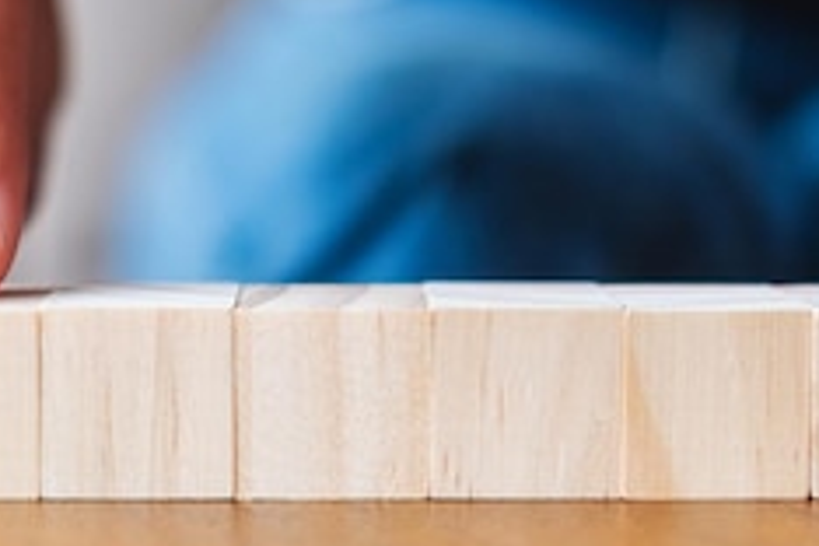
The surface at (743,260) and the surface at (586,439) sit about 7 in from each other.
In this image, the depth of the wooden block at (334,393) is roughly 16 in.
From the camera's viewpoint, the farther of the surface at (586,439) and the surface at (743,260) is the surface at (743,260).
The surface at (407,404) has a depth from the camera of 16 in.
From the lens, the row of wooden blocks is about 16 in away.
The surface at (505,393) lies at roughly 16 in from the camera.
